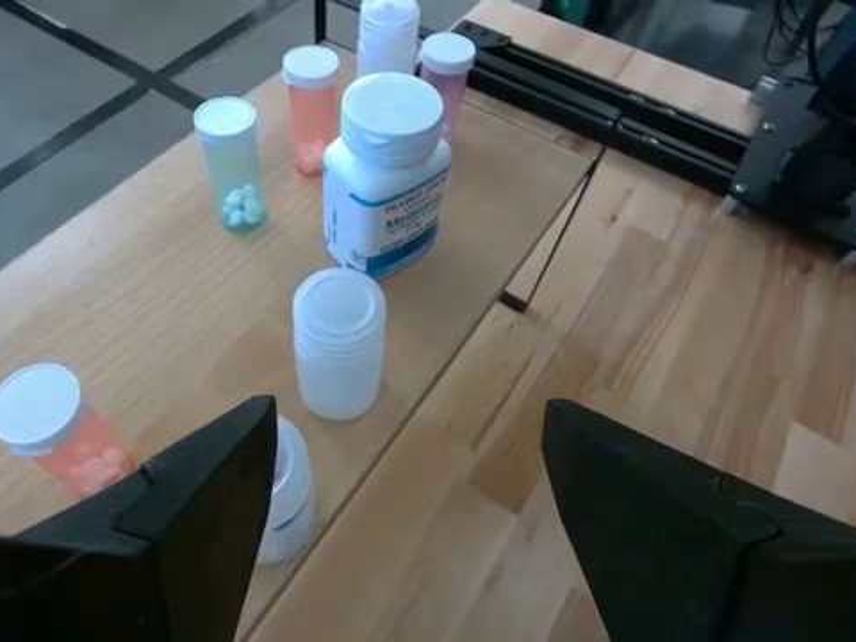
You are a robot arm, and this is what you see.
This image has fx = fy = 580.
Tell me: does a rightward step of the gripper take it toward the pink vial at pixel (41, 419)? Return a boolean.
false
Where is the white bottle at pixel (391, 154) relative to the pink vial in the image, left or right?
right
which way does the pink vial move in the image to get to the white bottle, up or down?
up
